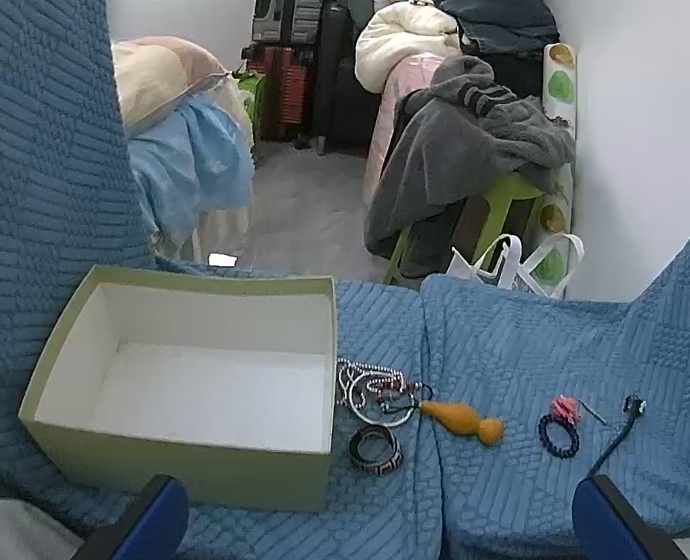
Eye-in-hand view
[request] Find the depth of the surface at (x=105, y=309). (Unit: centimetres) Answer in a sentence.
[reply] The range from the camera to the surface at (x=105, y=309) is 42.5 centimetres.
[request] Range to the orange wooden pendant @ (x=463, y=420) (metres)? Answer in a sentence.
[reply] From the viewpoint of this photo, the orange wooden pendant @ (x=463, y=420) is 0.413 metres away.
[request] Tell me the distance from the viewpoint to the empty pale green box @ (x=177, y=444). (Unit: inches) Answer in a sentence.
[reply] Along the camera's viewing axis, the empty pale green box @ (x=177, y=444) is 10.7 inches out.
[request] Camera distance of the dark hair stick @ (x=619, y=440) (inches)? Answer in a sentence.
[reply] The dark hair stick @ (x=619, y=440) lies at roughly 17.1 inches from the camera.
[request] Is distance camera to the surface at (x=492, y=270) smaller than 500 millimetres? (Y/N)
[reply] N.
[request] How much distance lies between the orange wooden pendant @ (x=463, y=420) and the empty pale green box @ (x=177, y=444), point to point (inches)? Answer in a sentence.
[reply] In the real scene, the orange wooden pendant @ (x=463, y=420) and the empty pale green box @ (x=177, y=444) are separated by 10.5 inches, point to point.
